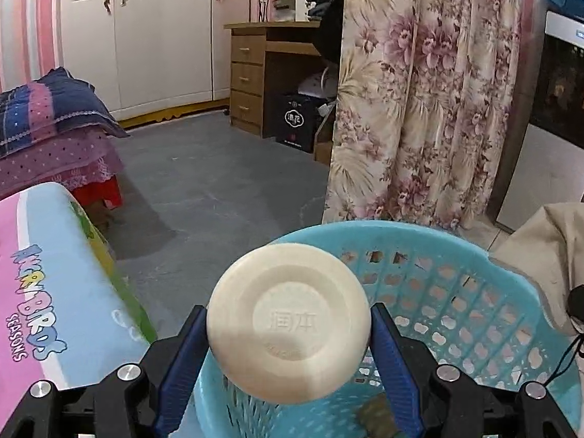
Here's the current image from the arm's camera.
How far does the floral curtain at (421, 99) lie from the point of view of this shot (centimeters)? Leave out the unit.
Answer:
63.6
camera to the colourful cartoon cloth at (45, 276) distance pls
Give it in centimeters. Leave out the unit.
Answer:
20.5
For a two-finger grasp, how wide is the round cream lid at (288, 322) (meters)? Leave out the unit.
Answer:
0.057
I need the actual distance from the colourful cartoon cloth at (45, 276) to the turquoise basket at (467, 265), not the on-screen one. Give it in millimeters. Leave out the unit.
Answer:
354
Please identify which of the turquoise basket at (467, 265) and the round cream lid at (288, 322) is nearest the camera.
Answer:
round cream lid
